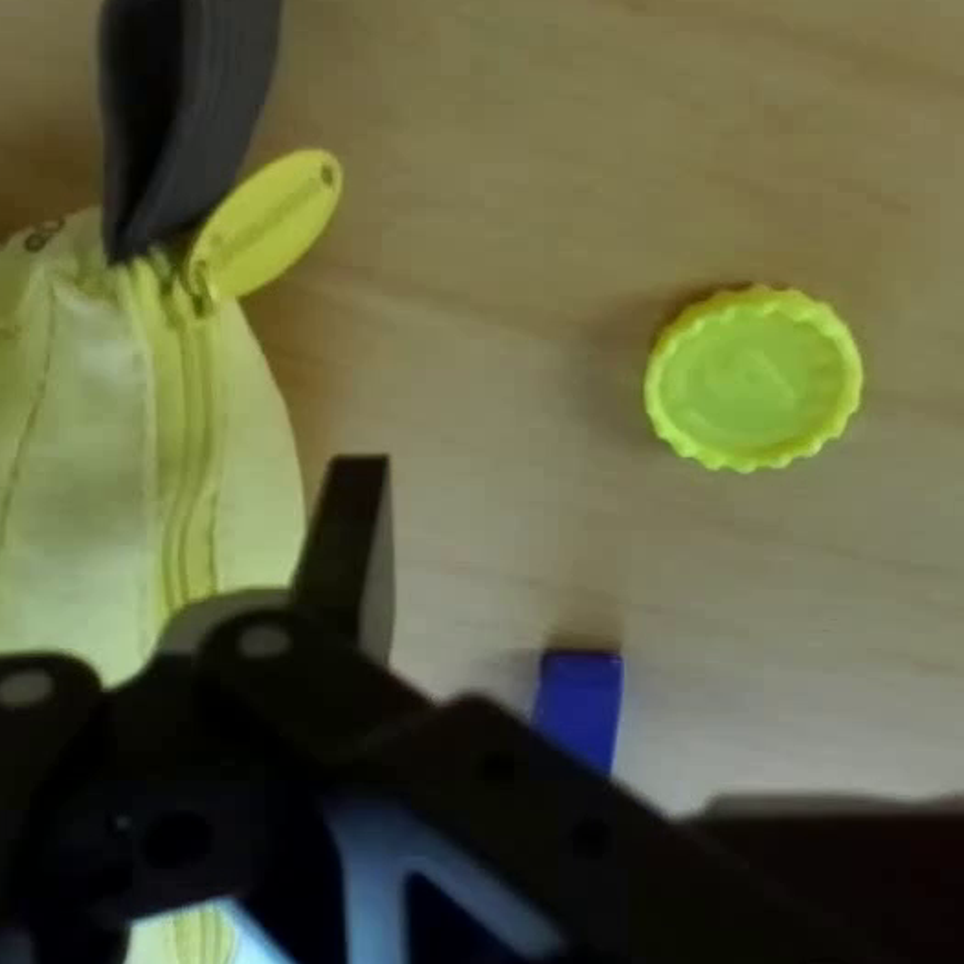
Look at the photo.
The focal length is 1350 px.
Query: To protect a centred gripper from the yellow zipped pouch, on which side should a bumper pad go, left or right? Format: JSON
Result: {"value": "left"}
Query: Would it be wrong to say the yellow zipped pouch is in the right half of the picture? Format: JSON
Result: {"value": "yes"}
